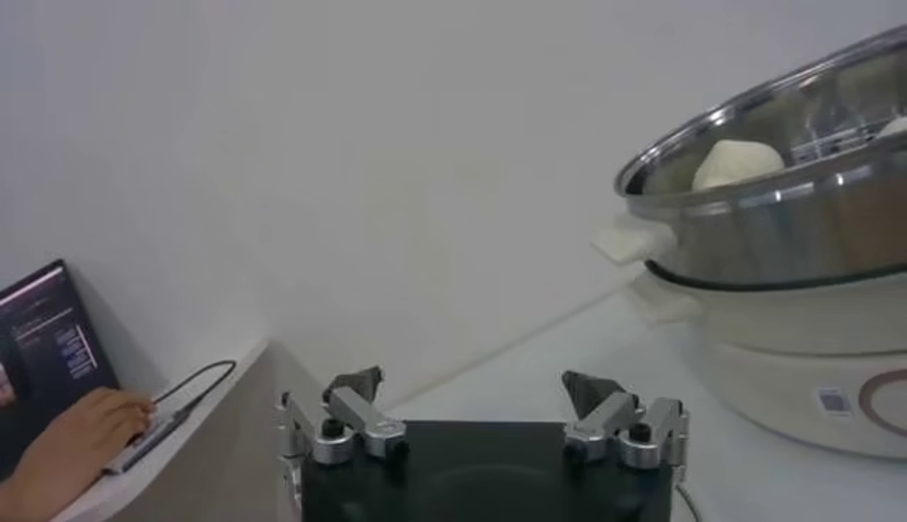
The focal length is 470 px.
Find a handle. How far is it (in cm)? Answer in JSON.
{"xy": [634, 240], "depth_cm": 35.9}
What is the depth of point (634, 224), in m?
0.376
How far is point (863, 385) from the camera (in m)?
0.297
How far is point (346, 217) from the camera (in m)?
0.685
